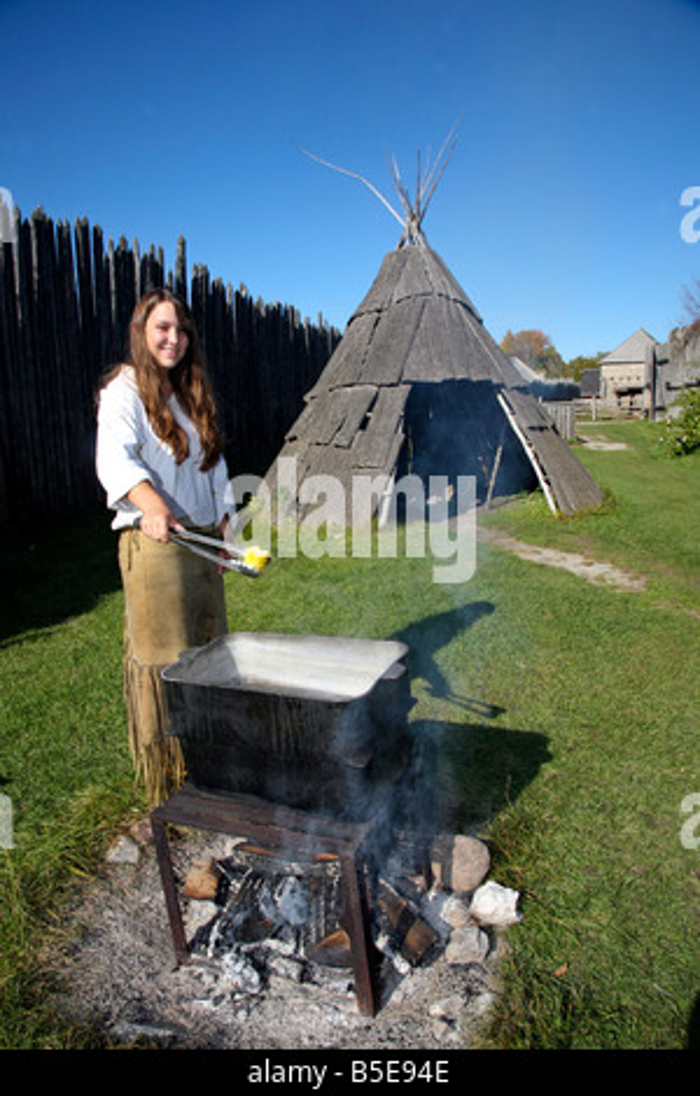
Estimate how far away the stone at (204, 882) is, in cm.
247.5
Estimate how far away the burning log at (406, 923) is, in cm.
220.9
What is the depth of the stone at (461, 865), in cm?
244.3
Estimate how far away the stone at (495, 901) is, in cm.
232.8
